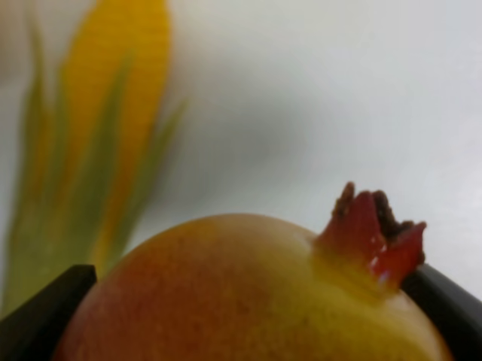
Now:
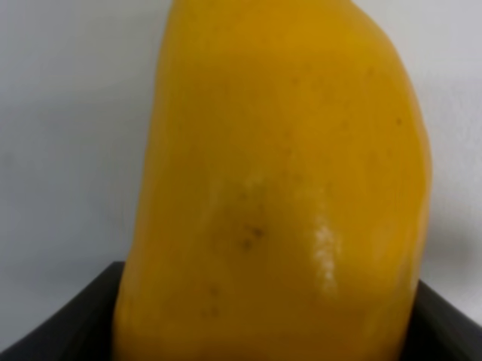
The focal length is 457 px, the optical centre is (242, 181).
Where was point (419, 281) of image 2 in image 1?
on the gripper
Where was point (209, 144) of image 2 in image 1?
out of view
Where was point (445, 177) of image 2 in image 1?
out of view
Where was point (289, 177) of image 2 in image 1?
out of view
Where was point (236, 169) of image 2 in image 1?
out of view
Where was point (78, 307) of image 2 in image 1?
on the gripper
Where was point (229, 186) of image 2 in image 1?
out of view
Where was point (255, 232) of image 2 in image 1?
out of view
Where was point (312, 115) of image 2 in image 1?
out of view
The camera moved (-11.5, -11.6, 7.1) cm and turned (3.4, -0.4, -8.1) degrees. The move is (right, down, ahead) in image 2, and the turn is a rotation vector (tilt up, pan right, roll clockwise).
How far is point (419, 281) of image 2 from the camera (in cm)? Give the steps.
Same point in image 1: it moves with the camera, so can't triangulate
Depth ~ 10.5 cm
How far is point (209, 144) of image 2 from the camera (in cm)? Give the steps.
Same point in image 1: out of view, so can't triangulate
Depth ~ 7.9 cm
